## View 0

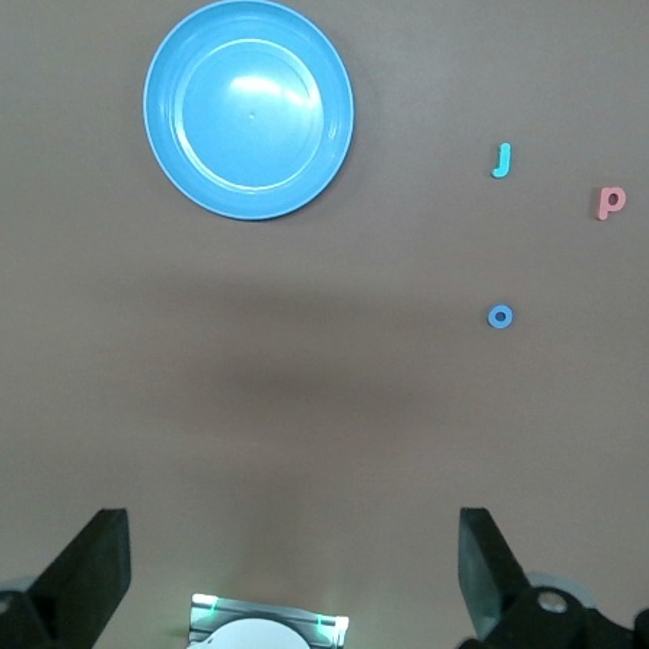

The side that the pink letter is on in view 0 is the right.
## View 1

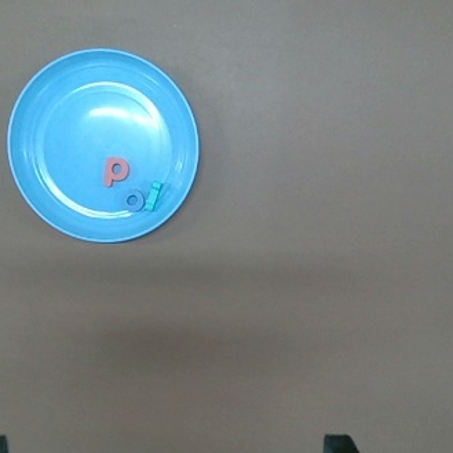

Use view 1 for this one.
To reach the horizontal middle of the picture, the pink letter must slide right.
